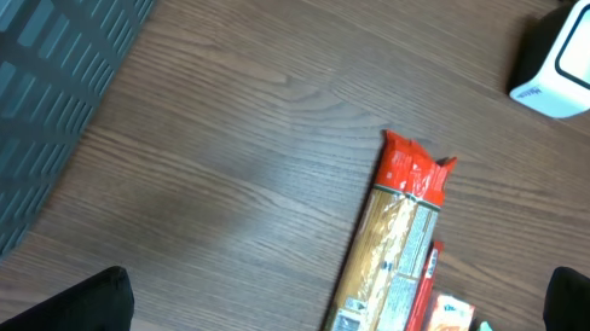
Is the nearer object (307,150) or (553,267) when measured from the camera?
(307,150)

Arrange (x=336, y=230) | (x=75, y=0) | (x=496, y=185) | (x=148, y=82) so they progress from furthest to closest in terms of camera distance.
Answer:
(x=496, y=185) > (x=336, y=230) > (x=148, y=82) > (x=75, y=0)

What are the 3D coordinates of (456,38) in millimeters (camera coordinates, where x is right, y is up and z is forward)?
(202, 160, 467)

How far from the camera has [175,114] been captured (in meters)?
0.411

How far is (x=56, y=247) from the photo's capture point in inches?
15.41

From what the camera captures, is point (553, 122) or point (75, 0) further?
point (553, 122)

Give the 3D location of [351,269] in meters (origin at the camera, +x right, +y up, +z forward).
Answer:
(0.061, -0.111, 0.418)

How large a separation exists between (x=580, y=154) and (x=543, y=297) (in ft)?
1.740

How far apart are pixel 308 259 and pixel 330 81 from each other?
0.198 meters

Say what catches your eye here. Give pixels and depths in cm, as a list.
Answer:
- pasta pack (398, 265): 41.2 cm
- scanner (573, 57): 41.4 cm

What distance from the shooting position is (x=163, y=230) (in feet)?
1.336

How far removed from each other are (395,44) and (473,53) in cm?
10.6

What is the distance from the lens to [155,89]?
0.408 meters

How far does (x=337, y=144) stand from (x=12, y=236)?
0.299 m

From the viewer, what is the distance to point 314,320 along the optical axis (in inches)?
16.96

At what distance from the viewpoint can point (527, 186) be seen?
0.480 m

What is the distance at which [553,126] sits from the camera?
1.604 feet

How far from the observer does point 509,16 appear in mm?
482
